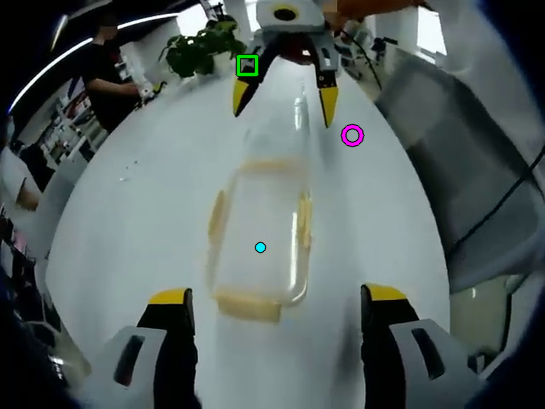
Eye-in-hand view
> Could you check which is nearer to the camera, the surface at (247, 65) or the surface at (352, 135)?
surface at (247, 65)
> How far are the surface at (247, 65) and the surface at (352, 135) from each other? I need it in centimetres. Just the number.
20.9
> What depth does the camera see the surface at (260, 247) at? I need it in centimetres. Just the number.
19.7
